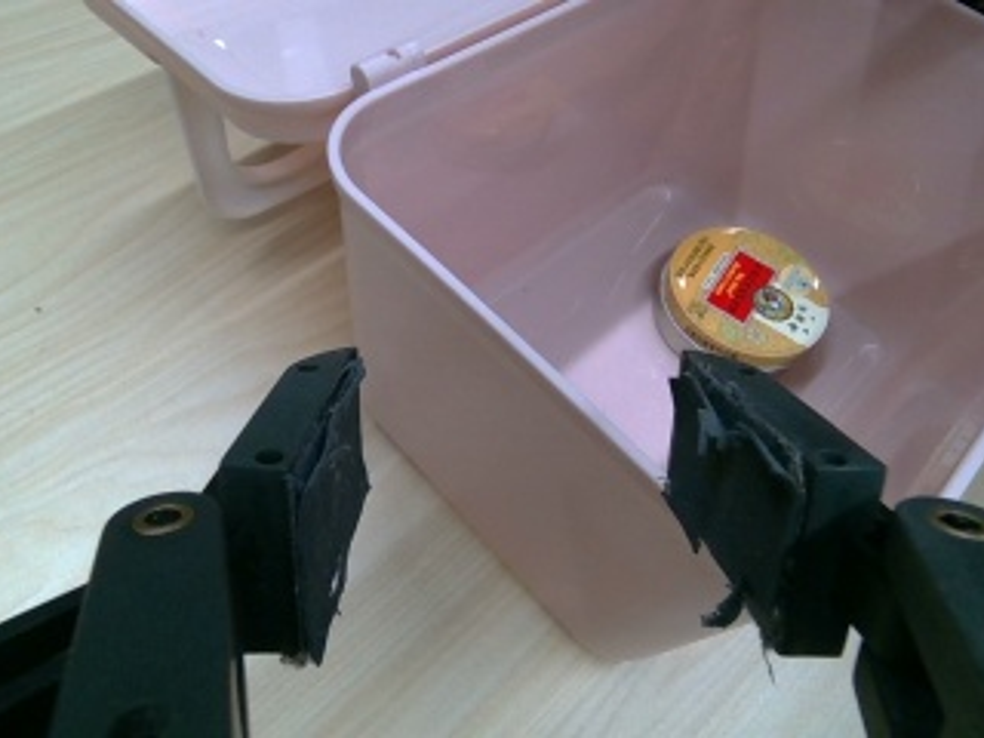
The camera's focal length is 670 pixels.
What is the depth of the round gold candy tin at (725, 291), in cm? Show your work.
True size: about 7.2 cm
Edges: (661, 277), (829, 315)
Apparent size = sqrt((829 - 661)^2 + (315 - 277)^2) = 172 px
Distance from the camera = focal length * true size / apparent size = 670 * 7.2 / 172 = 28.0 cm
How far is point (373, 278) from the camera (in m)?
0.176
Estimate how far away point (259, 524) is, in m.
0.074
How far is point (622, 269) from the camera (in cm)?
31.5
